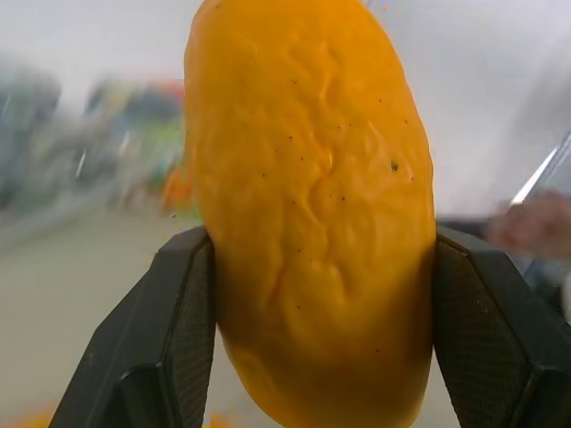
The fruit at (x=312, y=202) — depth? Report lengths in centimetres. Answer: 7.4 centimetres
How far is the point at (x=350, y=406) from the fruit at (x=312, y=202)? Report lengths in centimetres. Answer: 3.8 centimetres
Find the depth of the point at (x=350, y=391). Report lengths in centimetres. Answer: 7.9 centimetres
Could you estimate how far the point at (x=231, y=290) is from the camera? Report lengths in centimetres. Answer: 8.2 centimetres
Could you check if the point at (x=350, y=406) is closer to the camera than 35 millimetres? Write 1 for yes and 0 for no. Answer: 0
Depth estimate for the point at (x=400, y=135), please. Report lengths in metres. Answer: 0.080 metres
